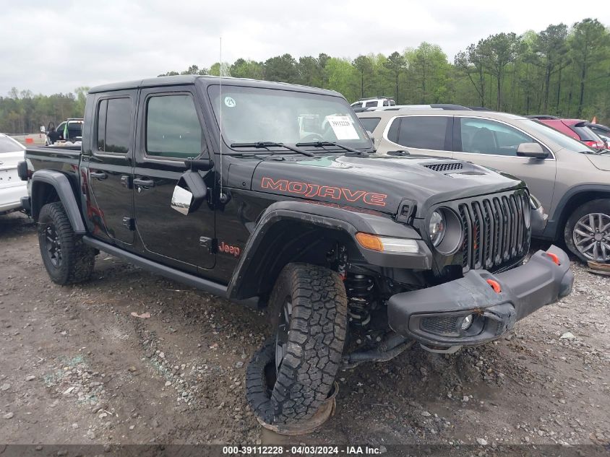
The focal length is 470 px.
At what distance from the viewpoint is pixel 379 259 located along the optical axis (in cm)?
214

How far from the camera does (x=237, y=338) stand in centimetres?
376

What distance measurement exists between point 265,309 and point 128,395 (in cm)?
103

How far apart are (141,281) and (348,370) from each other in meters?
2.79

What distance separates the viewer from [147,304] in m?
4.49

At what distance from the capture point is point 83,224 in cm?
453

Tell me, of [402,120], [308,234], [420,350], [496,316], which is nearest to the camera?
[496,316]

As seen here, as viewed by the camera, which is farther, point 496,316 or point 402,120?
point 402,120

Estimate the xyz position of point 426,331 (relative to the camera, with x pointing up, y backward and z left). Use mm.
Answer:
(-474, -2169, -559)

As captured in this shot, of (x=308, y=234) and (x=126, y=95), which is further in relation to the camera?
(x=126, y=95)

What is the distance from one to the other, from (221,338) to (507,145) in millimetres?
4355

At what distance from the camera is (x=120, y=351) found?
3581 millimetres

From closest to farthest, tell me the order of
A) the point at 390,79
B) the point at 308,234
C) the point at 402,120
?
1. the point at 308,234
2. the point at 402,120
3. the point at 390,79

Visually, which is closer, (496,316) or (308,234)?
(496,316)

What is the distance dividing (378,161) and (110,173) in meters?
2.37

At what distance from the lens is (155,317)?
4196 mm

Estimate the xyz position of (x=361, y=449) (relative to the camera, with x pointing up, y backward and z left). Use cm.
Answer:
(-118, -251, -30)

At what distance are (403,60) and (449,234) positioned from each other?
5074 cm

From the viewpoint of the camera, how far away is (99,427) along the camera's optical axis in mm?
2694

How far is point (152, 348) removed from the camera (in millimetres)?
3636

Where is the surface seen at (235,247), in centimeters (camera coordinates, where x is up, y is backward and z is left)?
(-13, -307, 45)

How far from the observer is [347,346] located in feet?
11.5

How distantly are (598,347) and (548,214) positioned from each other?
2330 mm
